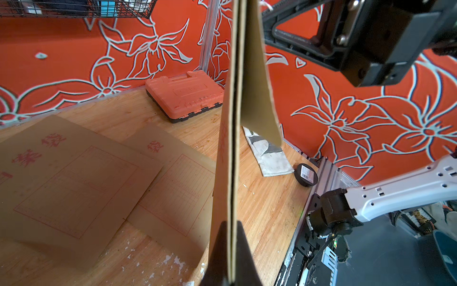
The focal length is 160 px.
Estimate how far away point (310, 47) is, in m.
0.14
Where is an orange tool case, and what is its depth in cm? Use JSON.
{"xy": [186, 94], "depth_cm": 59.2}
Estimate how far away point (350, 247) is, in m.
0.47
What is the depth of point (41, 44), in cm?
38.7
